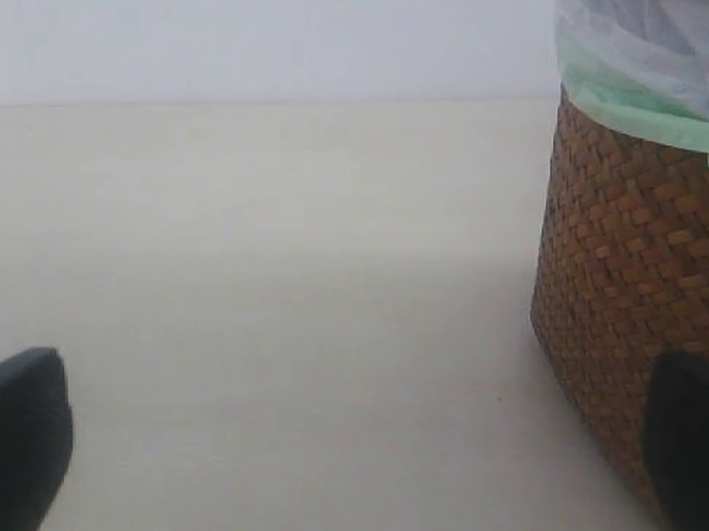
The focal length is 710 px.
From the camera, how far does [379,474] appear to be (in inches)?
12.99

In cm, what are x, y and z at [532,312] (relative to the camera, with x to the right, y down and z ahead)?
(10.0, 2.6, 40.1)

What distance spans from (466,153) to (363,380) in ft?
0.88

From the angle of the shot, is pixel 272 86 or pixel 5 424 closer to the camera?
pixel 5 424

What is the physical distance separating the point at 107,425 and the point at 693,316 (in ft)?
0.91

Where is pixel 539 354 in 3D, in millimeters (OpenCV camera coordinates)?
(99, 47, 383)

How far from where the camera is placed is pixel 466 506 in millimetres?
311

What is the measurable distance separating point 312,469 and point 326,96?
17.01 inches

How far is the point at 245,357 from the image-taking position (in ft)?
1.31

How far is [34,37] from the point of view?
0.68 meters

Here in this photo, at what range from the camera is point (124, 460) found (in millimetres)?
350

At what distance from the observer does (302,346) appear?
1.321 ft

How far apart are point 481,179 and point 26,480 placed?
0.47 m

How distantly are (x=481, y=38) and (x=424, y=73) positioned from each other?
6.0 cm

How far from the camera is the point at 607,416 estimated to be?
12.12 inches

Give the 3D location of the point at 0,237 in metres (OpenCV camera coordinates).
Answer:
(-0.250, -0.020, 0.517)

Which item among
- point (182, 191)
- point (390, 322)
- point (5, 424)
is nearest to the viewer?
point (5, 424)

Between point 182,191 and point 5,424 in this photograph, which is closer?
point 5,424

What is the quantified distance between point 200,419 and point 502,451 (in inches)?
5.90

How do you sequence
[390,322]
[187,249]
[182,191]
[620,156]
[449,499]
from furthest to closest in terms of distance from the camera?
1. [182,191]
2. [187,249]
3. [390,322]
4. [449,499]
5. [620,156]

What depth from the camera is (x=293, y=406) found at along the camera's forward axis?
1.209 feet

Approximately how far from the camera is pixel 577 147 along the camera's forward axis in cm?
28.9

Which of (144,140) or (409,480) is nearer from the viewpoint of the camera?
(409,480)
